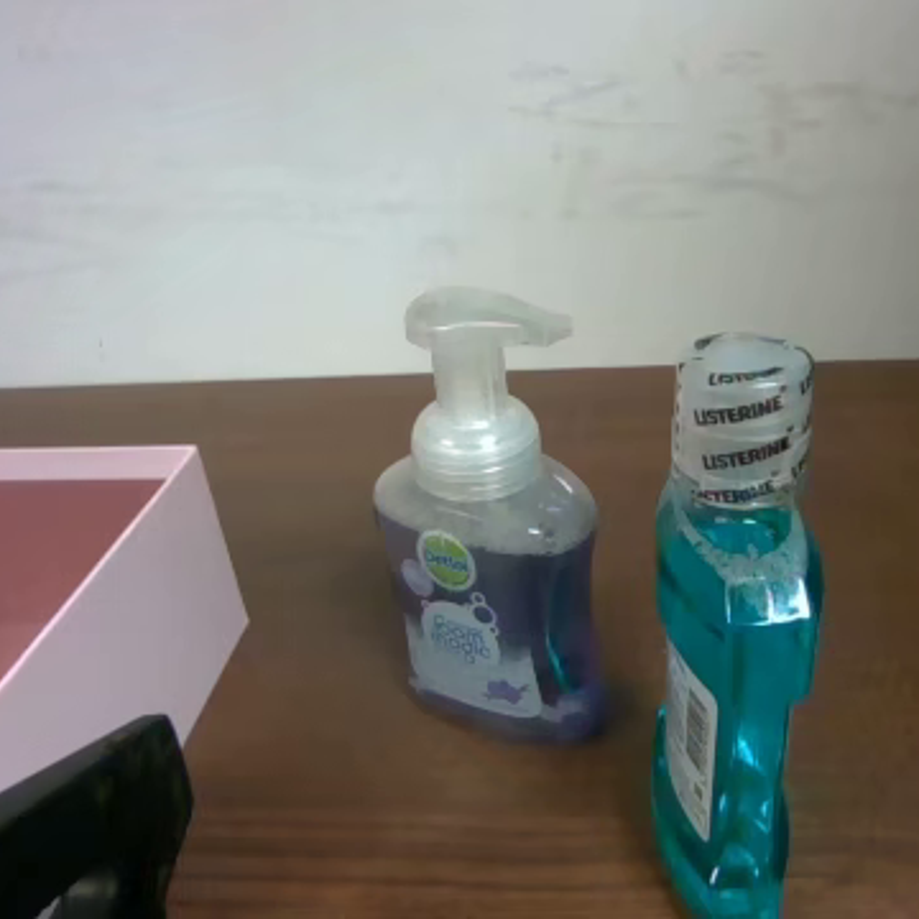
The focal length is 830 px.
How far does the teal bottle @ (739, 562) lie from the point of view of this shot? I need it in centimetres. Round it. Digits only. 19
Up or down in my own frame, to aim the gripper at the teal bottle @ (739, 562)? down
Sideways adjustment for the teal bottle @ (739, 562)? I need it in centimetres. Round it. right by 4
